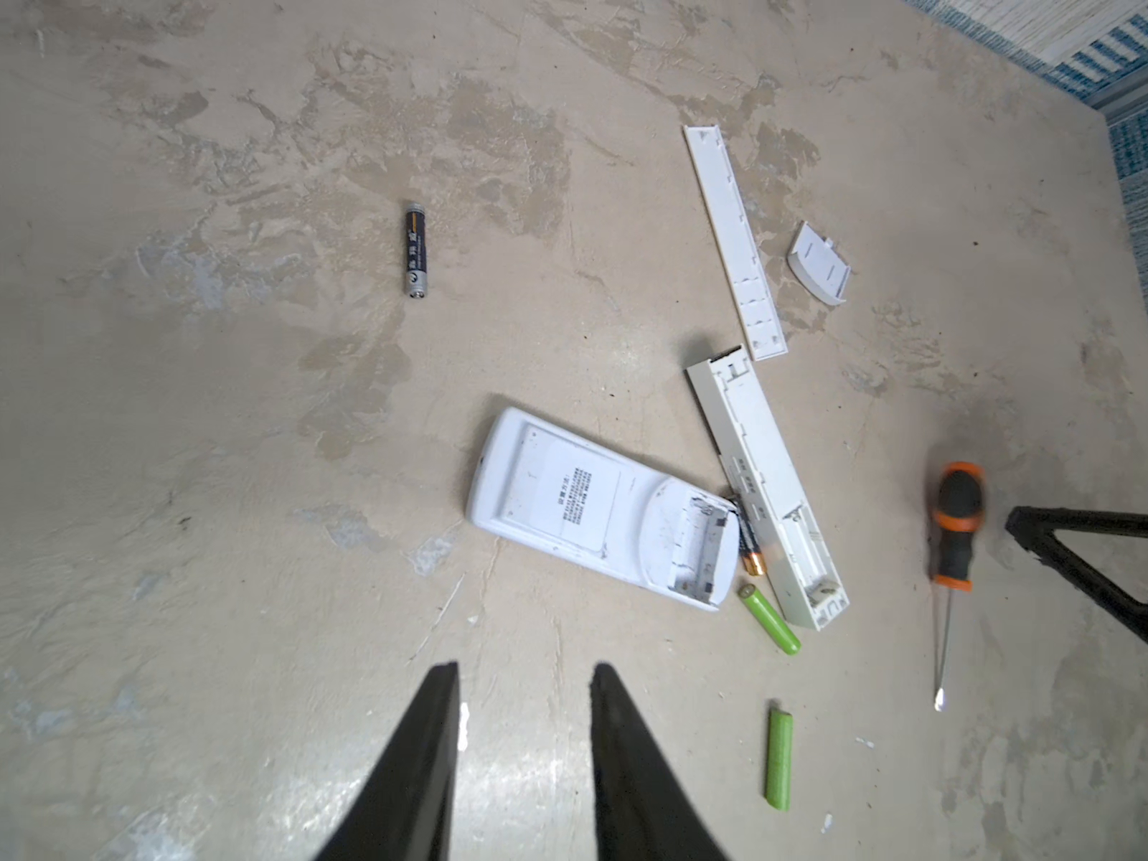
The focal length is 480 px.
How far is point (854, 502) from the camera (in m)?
0.317
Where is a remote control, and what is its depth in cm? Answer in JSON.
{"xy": [552, 491], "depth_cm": 22.9}
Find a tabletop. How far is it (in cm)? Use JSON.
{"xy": [159, 522], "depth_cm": 18.7}
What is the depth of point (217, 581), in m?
0.190
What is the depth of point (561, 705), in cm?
23.0
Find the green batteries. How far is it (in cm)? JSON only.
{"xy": [778, 756], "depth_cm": 25.8}
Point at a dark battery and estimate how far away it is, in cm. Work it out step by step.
Location: (416, 252)
Opposite edges: (416, 203), (416, 298)
Size in pixels = 298 - 203 = 95 px
Real size ≈ 4.5 cm
Distance from the camera = focal length * real size / size in pixels = 480 * 4.5 / 95 = 22.7 cm
